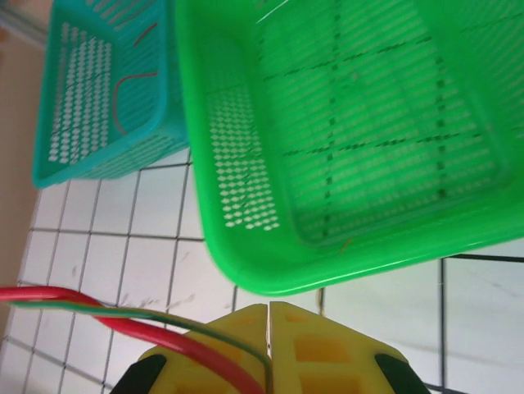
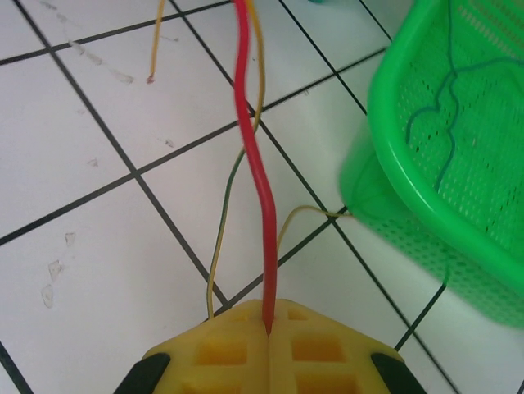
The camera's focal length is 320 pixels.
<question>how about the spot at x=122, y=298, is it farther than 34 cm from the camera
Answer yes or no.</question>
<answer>No.</answer>
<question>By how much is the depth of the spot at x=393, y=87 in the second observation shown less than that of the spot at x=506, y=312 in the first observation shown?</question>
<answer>6.7 cm.</answer>
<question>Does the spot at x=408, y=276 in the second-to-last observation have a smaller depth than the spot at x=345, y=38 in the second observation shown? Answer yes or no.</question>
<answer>Yes.</answer>
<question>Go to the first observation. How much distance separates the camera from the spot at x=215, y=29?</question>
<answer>~37.3 cm.</answer>
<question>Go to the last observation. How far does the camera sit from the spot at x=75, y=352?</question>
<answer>~16.3 cm.</answer>
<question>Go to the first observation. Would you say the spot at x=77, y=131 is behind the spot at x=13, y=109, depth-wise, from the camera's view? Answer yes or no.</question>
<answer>No.</answer>
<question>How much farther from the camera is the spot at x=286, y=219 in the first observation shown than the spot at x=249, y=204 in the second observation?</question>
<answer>10.8 cm.</answer>
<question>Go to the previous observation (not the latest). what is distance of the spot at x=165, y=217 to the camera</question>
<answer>~43.5 cm.</answer>
